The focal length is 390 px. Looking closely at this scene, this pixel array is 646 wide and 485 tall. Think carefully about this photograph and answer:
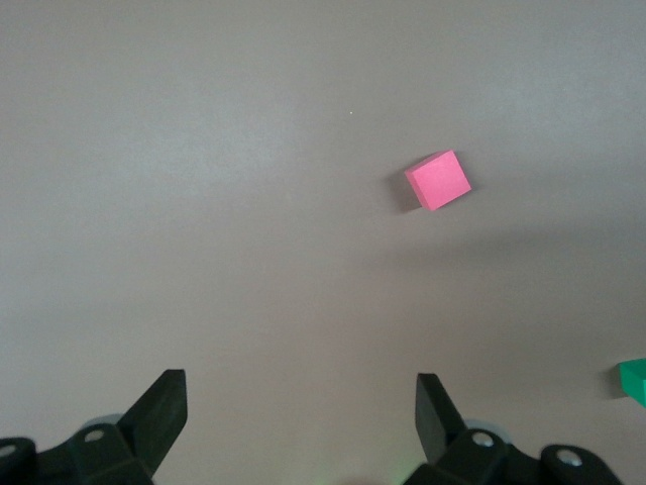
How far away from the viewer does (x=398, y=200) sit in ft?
1.901

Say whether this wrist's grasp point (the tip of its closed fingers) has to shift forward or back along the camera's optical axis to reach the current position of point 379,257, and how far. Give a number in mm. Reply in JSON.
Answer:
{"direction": "forward", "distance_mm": 434}

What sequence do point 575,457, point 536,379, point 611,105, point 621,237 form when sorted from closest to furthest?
point 575,457, point 611,105, point 621,237, point 536,379

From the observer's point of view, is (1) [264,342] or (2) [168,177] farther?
(1) [264,342]

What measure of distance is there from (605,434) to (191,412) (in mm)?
692

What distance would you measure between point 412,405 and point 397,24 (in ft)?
1.901

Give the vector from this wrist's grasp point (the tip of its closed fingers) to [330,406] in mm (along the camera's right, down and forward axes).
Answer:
(18, 205, 487)

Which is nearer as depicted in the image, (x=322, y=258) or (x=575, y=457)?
(x=575, y=457)

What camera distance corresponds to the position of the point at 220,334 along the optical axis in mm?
635

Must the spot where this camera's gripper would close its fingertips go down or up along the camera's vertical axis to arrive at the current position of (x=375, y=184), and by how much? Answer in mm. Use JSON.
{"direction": "up", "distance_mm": 154}

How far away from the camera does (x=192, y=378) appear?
2.142 feet

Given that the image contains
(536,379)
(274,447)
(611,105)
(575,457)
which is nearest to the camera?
(575,457)

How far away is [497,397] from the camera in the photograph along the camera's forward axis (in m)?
0.636

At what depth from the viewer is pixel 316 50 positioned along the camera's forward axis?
0.543 meters

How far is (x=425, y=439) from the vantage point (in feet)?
0.440

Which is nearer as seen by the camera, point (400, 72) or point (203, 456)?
point (400, 72)

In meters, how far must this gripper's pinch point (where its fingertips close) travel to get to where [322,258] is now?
0.440

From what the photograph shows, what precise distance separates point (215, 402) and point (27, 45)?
610mm

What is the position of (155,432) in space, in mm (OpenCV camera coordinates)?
(-55, 60, 125)

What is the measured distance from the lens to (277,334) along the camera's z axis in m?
0.631

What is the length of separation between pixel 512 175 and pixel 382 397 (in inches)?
15.85

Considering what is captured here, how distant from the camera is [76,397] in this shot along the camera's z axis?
0.670 metres

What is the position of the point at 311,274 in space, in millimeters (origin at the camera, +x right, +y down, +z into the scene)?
(-23, 43, 608)

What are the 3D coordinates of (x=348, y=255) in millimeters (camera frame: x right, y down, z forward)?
(34, 13, 599)

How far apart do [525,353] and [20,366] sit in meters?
0.841

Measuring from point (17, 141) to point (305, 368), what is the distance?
0.563 m

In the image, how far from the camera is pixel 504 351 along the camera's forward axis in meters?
0.619
